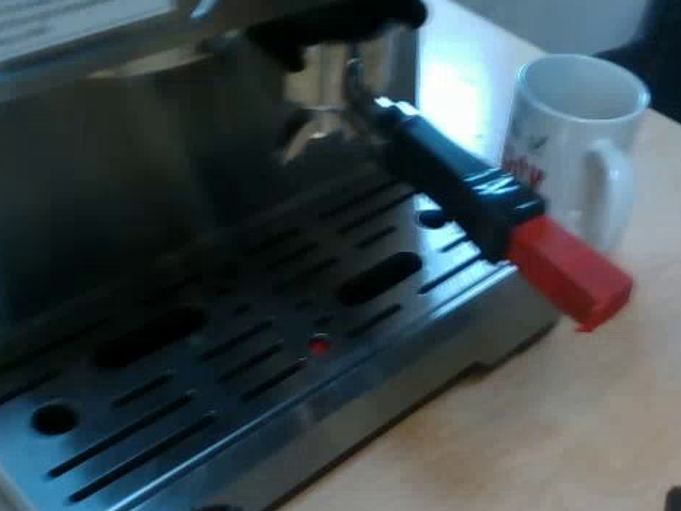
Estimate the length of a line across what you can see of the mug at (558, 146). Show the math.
Real size ~ 8.1 cm
Endpoints: (506, 135), (630, 162)
Size in pixels = sqrt((630 - 506)**2 + (162 - 135)**2) = 127 px
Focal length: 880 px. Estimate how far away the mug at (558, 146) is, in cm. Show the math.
Distance = focal length * real size / size in pixels = 880 * 8.1 / 127 = 56.1 cm
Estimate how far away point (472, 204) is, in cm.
32.9
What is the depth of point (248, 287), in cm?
43.6
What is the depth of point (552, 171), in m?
0.535
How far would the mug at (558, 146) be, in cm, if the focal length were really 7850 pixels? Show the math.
Distance = focal length * real size / size in pixels = 7850 * 8.1 / 127 = 500.7 cm
